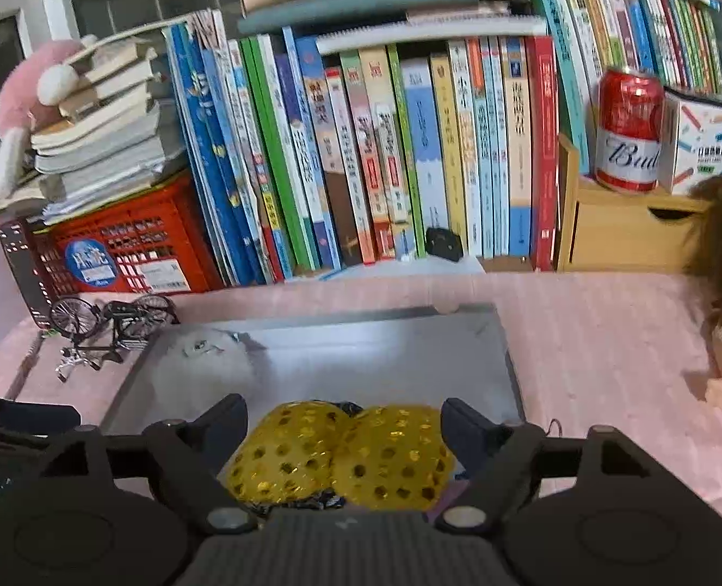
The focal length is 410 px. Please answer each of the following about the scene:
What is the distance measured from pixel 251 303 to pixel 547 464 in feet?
1.22

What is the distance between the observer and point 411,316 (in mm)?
322

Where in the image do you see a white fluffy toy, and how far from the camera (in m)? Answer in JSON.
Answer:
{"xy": [211, 363], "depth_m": 0.291}

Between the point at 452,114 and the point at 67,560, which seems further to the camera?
the point at 452,114

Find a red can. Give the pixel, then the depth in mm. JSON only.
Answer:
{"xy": [630, 126], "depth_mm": 274}

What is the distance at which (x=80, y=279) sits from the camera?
47.4 centimetres

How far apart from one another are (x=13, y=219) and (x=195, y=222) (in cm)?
26.9

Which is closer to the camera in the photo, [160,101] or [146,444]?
[146,444]

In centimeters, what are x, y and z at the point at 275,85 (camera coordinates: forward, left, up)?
(33.8, 7.8, 19.5)

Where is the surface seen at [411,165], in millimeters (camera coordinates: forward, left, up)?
(387, -50, 126)

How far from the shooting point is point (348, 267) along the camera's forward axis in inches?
17.82

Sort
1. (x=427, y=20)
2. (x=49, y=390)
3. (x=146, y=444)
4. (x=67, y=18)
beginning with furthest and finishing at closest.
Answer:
1. (x=67, y=18)
2. (x=49, y=390)
3. (x=427, y=20)
4. (x=146, y=444)

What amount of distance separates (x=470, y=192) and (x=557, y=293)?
133 mm

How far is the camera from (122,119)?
0.32 metres

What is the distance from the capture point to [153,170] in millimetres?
335

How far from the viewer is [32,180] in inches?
13.68

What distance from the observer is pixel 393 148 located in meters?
0.37

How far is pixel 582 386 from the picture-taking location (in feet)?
0.87

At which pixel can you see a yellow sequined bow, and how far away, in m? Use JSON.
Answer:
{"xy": [342, 461], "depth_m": 0.173}

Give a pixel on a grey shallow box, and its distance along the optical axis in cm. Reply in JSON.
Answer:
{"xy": [380, 349], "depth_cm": 32.3}

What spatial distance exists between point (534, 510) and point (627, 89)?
1.161 ft
